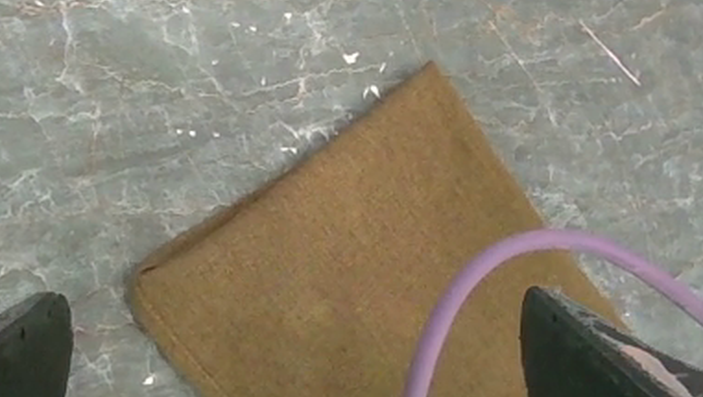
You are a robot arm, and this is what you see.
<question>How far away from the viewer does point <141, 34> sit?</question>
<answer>426 millimetres</answer>
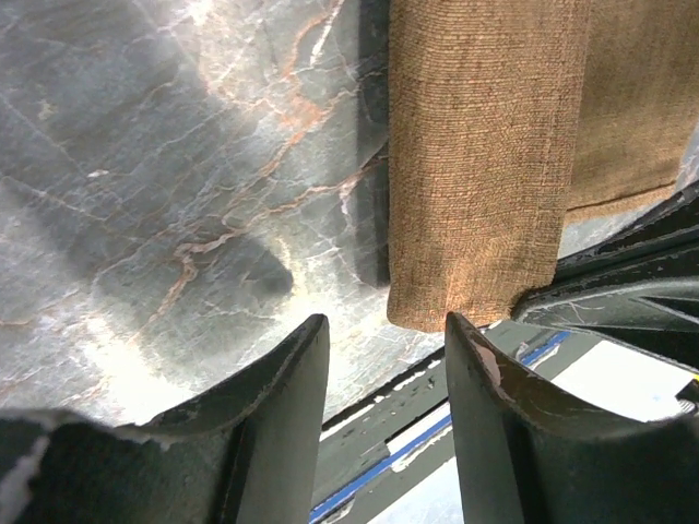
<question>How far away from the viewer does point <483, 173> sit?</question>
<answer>131 millimetres</answer>
